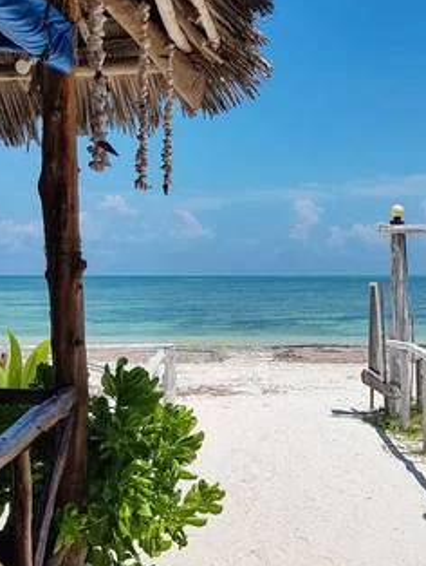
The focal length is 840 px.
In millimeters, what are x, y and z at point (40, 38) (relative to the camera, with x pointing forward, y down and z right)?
(3095, -873, -616)

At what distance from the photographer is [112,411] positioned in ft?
13.0

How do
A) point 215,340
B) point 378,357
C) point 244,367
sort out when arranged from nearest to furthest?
point 378,357, point 244,367, point 215,340

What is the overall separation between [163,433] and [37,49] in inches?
63.8

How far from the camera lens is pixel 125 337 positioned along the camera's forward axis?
109 feet

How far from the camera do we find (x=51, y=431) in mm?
3557

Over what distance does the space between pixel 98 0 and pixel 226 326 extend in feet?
113

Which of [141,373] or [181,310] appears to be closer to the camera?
[141,373]

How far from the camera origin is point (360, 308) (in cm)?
4554

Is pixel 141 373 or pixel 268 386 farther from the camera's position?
pixel 268 386

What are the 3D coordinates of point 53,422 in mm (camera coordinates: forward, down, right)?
(3049, 499, -570)

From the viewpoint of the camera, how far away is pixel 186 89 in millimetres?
4374

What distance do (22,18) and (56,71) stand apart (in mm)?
477

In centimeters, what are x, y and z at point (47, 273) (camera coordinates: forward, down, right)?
(341, -3, -66)

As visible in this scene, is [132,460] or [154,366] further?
[154,366]

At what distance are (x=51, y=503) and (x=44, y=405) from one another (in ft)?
1.18

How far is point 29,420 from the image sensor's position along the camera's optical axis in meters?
2.78

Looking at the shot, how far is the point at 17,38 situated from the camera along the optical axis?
3.02 m

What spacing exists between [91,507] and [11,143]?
7.90 feet

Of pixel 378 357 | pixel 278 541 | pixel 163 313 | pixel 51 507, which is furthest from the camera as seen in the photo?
pixel 163 313

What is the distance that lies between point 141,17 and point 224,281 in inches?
2822

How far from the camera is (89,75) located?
14.3 feet

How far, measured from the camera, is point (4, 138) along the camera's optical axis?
4928 millimetres
